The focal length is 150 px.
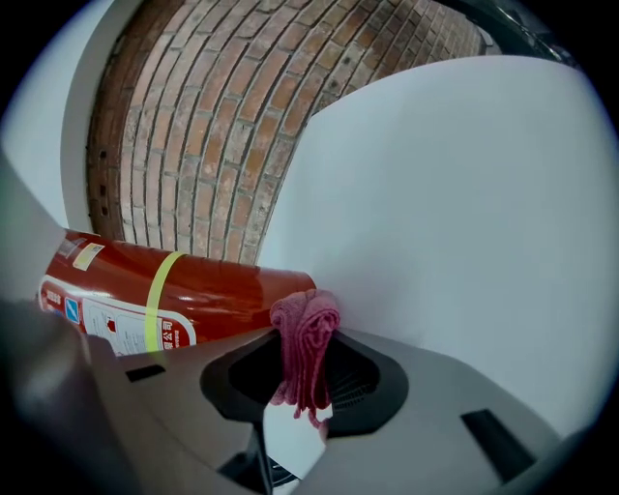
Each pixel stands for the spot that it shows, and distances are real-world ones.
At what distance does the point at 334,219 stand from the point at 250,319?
127 millimetres

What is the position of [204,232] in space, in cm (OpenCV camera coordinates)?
(-33.6, -7.8, 43.0)

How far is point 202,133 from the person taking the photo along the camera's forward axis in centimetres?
27.1

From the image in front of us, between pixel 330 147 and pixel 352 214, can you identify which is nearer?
pixel 352 214

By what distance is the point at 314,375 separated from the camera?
8.1 cm

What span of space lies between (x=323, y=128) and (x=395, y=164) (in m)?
0.221

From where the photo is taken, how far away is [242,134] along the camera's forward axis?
0.305m

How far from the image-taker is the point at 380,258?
9.5 cm

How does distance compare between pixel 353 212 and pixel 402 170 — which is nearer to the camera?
pixel 402 170

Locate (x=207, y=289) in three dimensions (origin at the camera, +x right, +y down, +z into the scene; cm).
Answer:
(-8.6, 3.0, 11.3)

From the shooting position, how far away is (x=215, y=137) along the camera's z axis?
28.8cm

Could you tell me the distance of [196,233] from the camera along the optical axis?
0.424 meters

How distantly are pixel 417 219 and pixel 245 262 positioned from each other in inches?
21.93

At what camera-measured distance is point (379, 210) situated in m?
0.101

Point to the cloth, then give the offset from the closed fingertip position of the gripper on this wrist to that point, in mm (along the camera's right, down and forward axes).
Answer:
(307, 351), offset (8, 7, -24)

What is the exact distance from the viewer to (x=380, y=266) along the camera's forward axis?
94mm

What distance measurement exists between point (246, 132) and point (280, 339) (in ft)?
1.507

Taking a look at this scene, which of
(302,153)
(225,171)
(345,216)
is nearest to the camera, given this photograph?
(345,216)
